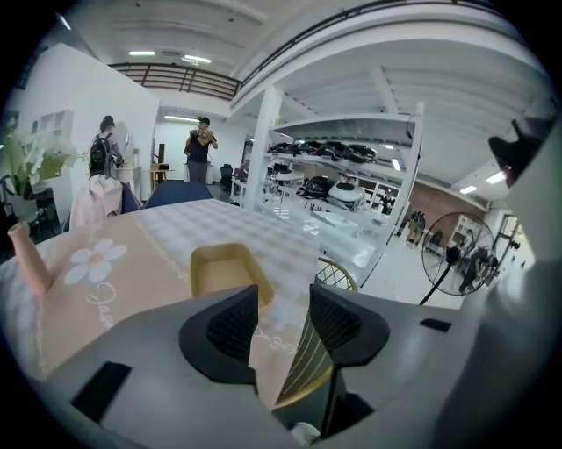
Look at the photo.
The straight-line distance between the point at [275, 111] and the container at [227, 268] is 2.357 metres.
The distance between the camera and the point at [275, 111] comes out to 1.721 metres.
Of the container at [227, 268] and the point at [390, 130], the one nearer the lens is the container at [227, 268].
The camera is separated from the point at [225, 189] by 3.985 metres.
